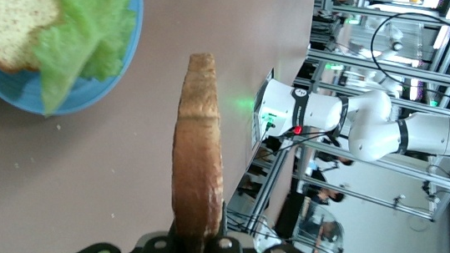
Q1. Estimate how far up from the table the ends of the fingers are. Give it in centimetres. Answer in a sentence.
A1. The tool tip's height over the table is 22.6 cm.

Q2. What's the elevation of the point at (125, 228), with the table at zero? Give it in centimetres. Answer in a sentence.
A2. The point at (125, 228) is 0.0 cm above the table.

